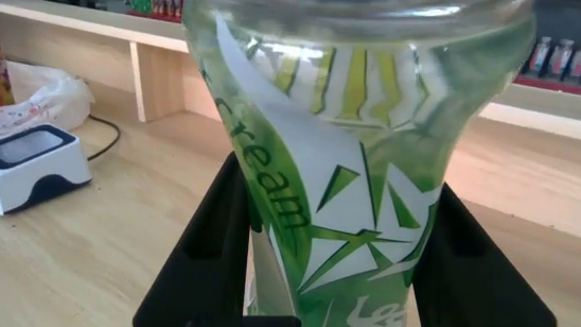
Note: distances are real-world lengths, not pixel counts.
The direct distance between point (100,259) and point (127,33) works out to 44 centimetres.
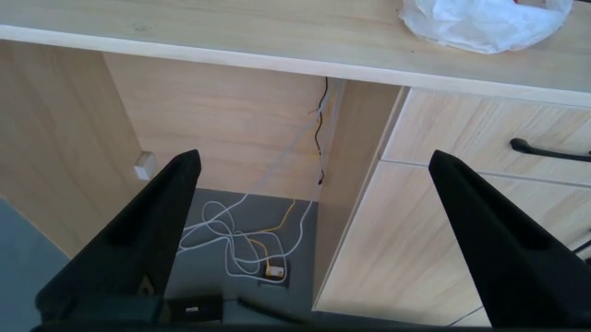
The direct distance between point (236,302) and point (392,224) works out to 74 centimetres.
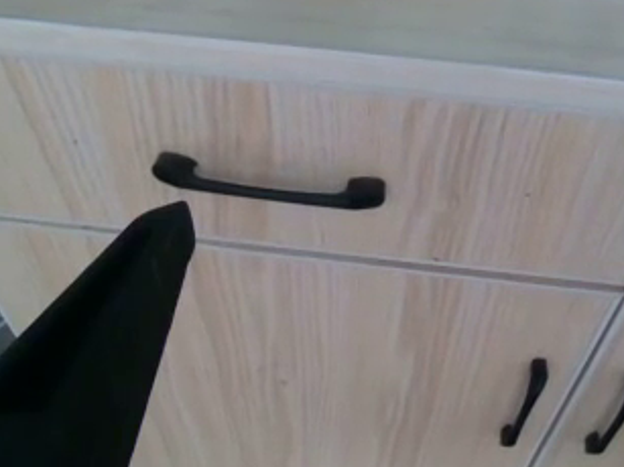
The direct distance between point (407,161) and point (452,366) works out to 20 centimetres.
